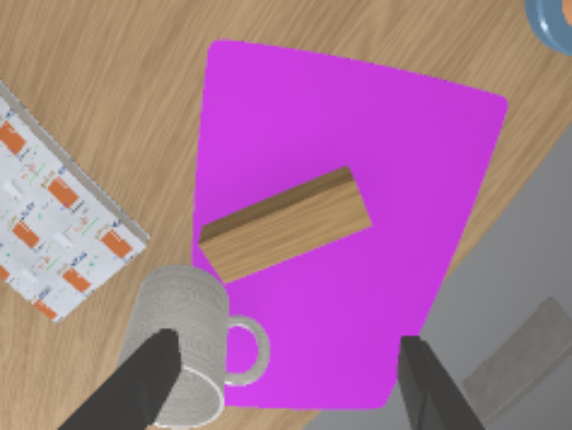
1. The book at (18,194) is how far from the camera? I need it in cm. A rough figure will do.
31 centimeters
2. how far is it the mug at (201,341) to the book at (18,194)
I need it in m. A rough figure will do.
0.20 meters
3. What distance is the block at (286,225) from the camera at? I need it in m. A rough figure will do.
0.32 meters
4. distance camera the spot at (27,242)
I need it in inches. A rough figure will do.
13 inches
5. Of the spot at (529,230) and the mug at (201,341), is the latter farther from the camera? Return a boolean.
false
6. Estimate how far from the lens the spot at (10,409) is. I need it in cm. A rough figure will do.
48 centimeters
